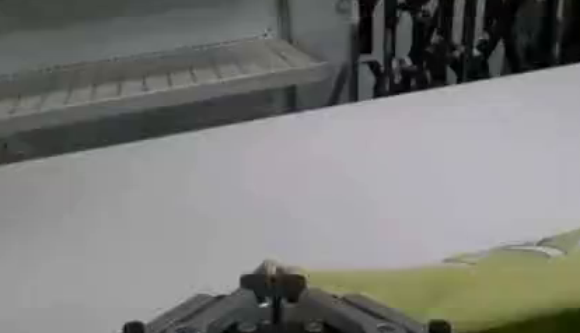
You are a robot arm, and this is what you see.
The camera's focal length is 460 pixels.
**Which of these two is further from the camera: point (x=27, y=176), point (x=397, y=83)?**
Point (x=397, y=83).

**What distance separates point (x=178, y=186) from the camera in centimeters?**
45.9 cm.

**How far off is point (x=16, y=4) from whoever took this picture in centimeters?**
114.6 cm.

**What depth would a depth sensor at the camera report for point (x=27, y=74) in centimeters?**
120.6 cm.

**Find the distance between point (x=87, y=98) and the camera. In centimeters, please.**
99.1 cm.

**Depth reading at point (x=23, y=4) in centimeters?**
115.2 cm.

**What's the length of the vector from point (x=397, y=83) to point (x=27, y=74) in centimeters?**
100.8 cm.

**What distance is there between point (x=178, y=186) and point (x=87, y=98) in centimeters?**
65.4 cm.

